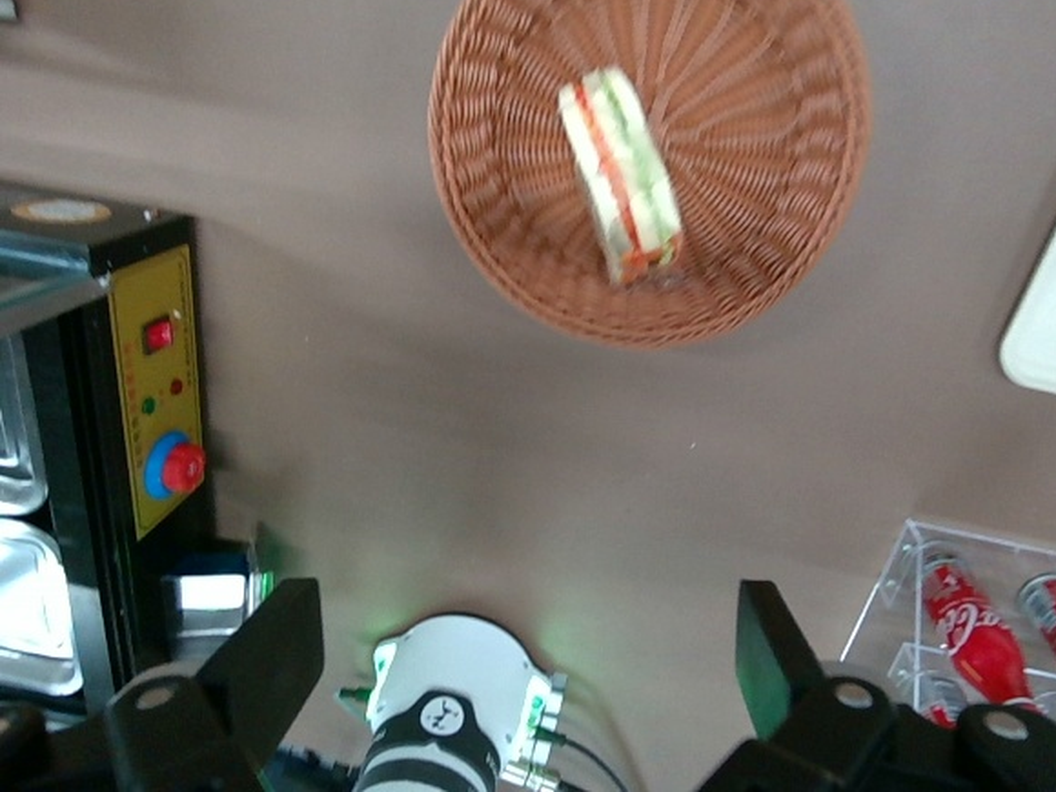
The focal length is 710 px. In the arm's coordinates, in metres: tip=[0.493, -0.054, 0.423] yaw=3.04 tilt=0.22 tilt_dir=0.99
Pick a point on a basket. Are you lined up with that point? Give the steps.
Basket: pixel (731, 31)
Spot straight below the gripper: (617, 270)
Error right in the picture ≈ 0.072 m
Error up in the picture ≈ 0.149 m
Picture right, in the arm's axes = (cos(yaw), sin(yaw)) = (cos(3.04), sin(3.04)) = (-0.995, 0.101)
Picture up, in the arm's axes = (-sin(yaw), cos(yaw)) = (-0.101, -0.995)
Move = error right · picture right + error up · picture up = 0.072 · (-0.995, 0.101) + 0.149 · (-0.101, -0.995) = (-0.087, -0.141) m
Target = tip + move = (0.493, -0.054) + (-0.087, -0.141) = (0.406, -0.195) m
Distance to move = √((-0.087)² + (-0.141)²) = 0.166 m
Lined up (within 0.02 m)? 0.166 ≥ 0.02, so no
